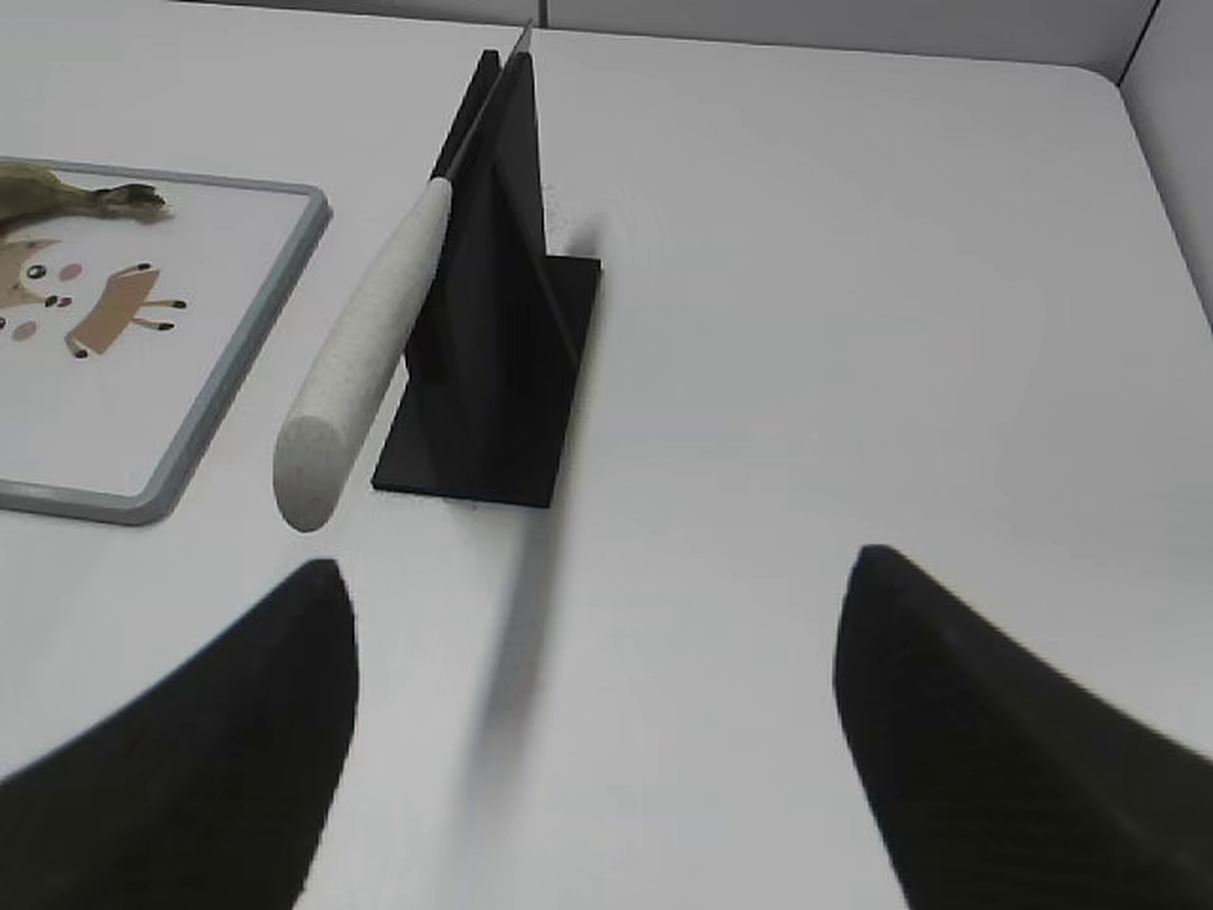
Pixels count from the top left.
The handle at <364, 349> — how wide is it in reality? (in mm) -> 20 millimetres
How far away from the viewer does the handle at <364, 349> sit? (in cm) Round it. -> 25 centimetres
